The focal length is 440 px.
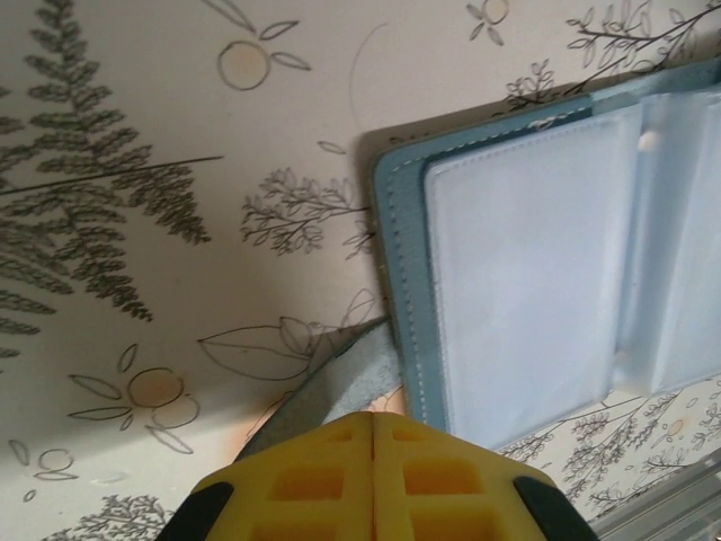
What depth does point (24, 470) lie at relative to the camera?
89 mm

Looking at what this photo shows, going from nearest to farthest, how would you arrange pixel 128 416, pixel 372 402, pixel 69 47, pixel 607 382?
pixel 69 47
pixel 128 416
pixel 372 402
pixel 607 382

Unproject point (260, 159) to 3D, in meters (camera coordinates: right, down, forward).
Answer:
(-0.020, -0.021, 0.083)

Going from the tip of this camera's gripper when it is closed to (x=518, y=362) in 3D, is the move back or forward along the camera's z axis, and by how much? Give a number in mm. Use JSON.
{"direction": "forward", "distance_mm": 27}

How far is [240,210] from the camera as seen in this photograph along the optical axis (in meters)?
0.085

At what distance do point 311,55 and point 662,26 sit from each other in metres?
0.090

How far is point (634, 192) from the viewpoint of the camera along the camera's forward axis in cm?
11.2

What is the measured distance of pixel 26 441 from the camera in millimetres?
86

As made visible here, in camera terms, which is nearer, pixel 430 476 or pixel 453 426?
pixel 430 476

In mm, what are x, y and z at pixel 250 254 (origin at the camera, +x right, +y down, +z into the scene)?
(-23, -3, 89)

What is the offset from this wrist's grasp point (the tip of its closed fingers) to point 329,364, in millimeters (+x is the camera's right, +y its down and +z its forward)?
(-10, -12, 12)

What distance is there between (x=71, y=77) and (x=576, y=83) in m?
0.103

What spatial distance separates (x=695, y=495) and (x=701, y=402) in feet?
0.271

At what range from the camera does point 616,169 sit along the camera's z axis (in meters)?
0.106

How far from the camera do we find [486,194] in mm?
95

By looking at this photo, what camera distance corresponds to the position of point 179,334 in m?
0.090

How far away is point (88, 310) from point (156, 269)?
0.014 meters

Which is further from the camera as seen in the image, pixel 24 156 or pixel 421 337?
pixel 421 337

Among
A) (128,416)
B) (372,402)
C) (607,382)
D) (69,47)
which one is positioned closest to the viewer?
(69,47)

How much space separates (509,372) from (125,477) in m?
0.099

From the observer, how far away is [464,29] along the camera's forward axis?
0.288 feet

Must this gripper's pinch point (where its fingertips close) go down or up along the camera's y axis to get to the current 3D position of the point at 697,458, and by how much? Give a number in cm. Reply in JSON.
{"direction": "down", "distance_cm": 6.0}

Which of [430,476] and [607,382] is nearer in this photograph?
[430,476]

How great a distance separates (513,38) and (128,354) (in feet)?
0.338

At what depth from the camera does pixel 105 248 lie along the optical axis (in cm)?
7.8

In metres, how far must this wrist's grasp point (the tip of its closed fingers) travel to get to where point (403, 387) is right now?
0.024

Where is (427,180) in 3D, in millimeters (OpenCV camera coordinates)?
(13, -18, 89)
